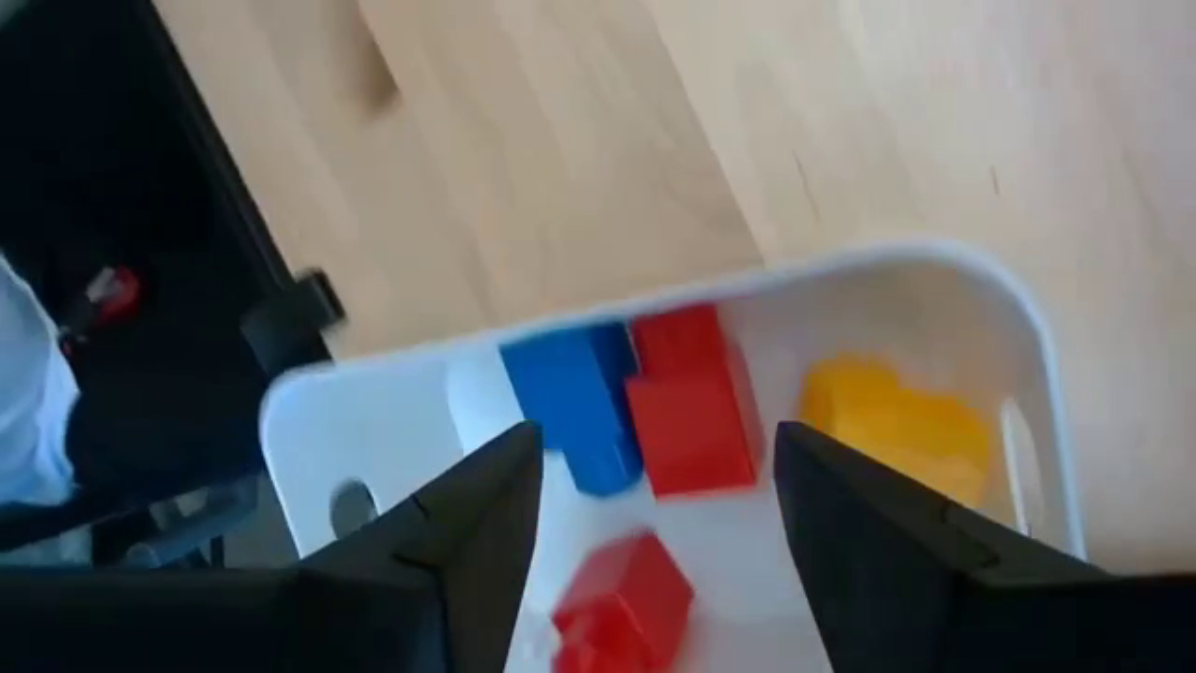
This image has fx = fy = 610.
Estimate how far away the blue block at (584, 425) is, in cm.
19.9
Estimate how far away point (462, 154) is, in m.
0.223
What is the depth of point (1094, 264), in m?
0.160
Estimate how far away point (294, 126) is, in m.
0.248
